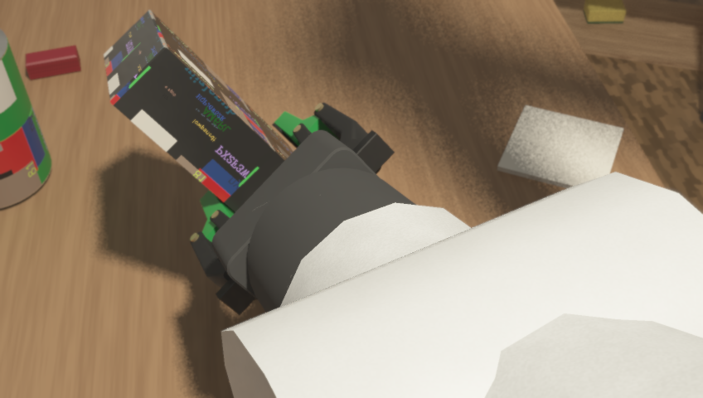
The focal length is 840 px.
Give the depth of the tile @ (x=559, y=148) relative to the camera. Report lengths in centimetres. Answer in a sentence.
Answer: From where the picture was taken, the tile @ (x=559, y=148) is about 59.9 cm away.
How far into the scene is the block @ (x=52, y=62), counting from the camera (centimetres)? Answer in a sentence.
Answer: Judging by eye, the block @ (x=52, y=62) is 67.2 cm from the camera.
Could you estimate how far pixel (x=239, y=327) is from the camera (centimetres)? Tell me briefly.
Answer: Pixel (x=239, y=327) is at a depth of 20.3 cm.
Length of the straight line joining the block @ (x=52, y=62) and the tile @ (x=559, y=148) (centimetres)? Answer in a sentence.
Answer: The distance of the block @ (x=52, y=62) from the tile @ (x=559, y=148) is about 40.0 cm.
How far off is pixel (x=352, y=380) from pixel (x=239, y=327) (centimetres)? Answer in a sentence.
Answer: A string stretched from pixel (x=239, y=327) to pixel (x=352, y=380) would measure 3.8 cm.
Please identify which of pixel (x=352, y=380) and pixel (x=305, y=107) is nearest the camera. Answer in a sentence.
Answer: Of pixel (x=352, y=380) and pixel (x=305, y=107), the lower depth value goes to pixel (x=352, y=380).
Can you tell how far pixel (x=512, y=394) is from the camera (centimetres)? Tell me briefly.
Answer: Pixel (x=512, y=394) has a depth from the camera of 17.1 cm.
Does the camera see pixel (x=230, y=247) from a shorter distance than pixel (x=63, y=98)?
Answer: yes
